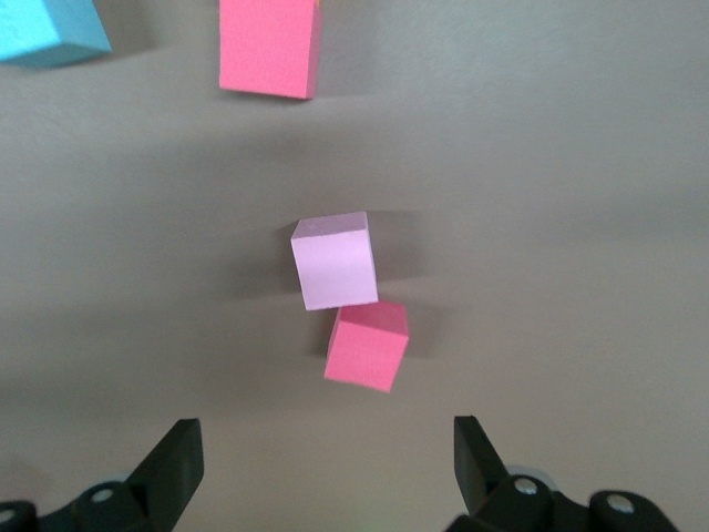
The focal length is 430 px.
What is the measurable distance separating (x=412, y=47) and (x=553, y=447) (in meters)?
0.429

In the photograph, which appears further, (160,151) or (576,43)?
(160,151)

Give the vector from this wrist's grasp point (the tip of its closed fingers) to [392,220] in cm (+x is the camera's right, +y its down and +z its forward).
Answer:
(4.2, -10.2, 21.4)

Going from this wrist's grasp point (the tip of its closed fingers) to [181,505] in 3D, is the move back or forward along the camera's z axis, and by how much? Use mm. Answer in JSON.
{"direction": "back", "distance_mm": 33}

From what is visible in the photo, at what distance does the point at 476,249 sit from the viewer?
1.264 ft

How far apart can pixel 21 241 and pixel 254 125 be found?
251 mm

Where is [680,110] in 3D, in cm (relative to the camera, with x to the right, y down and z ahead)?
(25.4, -12.4, 33.4)

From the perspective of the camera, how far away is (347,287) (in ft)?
1.095

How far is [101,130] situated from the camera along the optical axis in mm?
357

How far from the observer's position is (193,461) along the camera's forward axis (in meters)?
0.141

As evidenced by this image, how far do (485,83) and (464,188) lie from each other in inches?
3.29

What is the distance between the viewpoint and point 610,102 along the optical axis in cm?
33.4

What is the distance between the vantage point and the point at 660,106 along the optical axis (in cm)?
33.3

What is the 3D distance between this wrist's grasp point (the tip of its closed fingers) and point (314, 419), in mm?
321

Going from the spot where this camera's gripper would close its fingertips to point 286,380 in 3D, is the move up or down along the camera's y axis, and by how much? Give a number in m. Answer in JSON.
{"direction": "down", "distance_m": 0.058}

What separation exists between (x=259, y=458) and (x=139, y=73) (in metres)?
0.407

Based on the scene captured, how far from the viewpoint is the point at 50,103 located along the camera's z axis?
1.150 ft

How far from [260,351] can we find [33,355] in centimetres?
24.2

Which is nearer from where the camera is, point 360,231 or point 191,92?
point 360,231

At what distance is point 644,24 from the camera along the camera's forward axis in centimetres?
31.3

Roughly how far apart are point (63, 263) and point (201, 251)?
13.6cm

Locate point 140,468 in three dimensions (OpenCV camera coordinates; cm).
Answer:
(-5.9, 5.5, 11.6)

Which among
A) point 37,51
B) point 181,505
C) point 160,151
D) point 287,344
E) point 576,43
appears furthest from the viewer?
point 287,344

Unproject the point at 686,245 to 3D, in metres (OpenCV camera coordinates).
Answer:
(0.291, -0.020, 0.375)

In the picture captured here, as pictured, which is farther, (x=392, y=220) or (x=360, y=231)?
(x=392, y=220)

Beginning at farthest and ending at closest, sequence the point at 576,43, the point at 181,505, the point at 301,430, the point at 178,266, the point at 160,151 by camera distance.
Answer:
the point at 301,430
the point at 178,266
the point at 160,151
the point at 576,43
the point at 181,505

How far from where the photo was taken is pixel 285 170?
36.5cm
